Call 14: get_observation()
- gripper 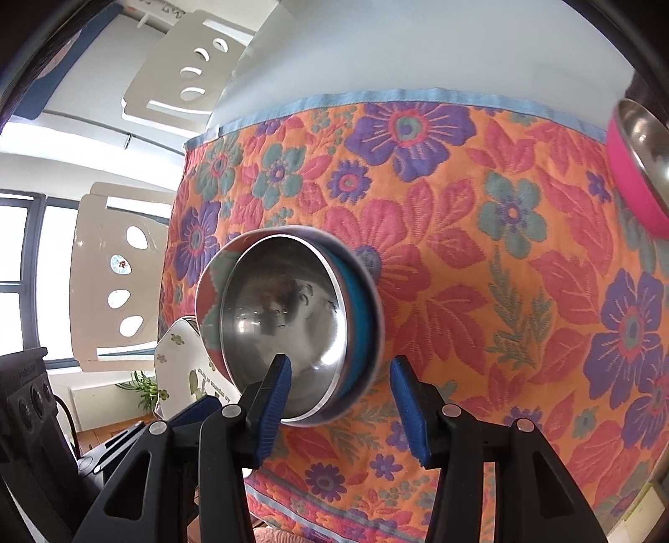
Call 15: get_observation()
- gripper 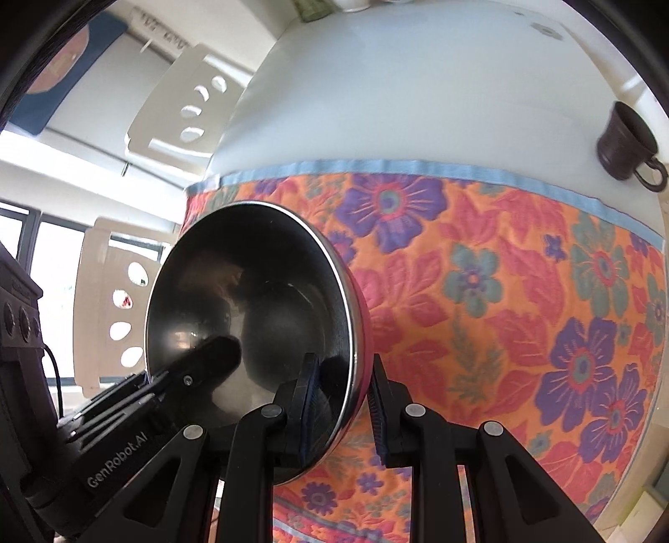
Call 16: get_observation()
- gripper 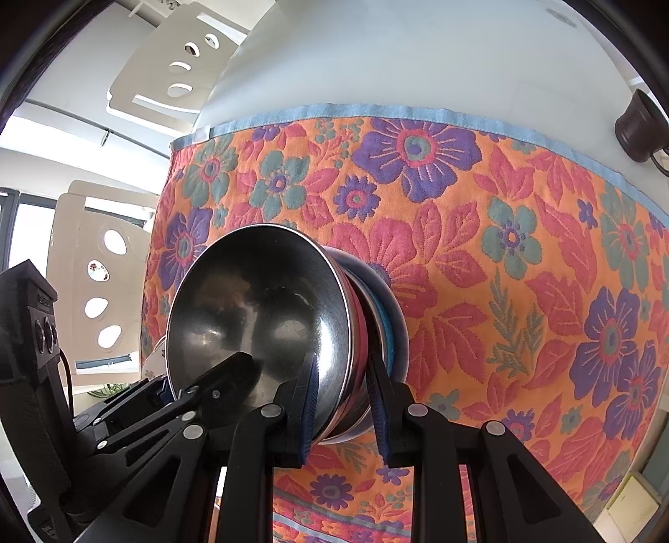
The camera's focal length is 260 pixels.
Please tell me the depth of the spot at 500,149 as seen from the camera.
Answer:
roughly 0.177 m
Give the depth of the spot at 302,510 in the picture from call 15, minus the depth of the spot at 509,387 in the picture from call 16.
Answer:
0.064 m
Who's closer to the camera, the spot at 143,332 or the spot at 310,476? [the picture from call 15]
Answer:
the spot at 310,476
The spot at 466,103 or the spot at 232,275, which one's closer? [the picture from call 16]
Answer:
the spot at 232,275
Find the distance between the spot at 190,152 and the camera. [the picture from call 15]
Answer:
roughly 0.431 m
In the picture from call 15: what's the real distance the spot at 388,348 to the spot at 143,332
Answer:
roughly 0.499 m
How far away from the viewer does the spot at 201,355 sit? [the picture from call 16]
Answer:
roughly 0.142 m
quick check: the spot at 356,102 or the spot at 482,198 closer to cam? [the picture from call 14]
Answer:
the spot at 482,198
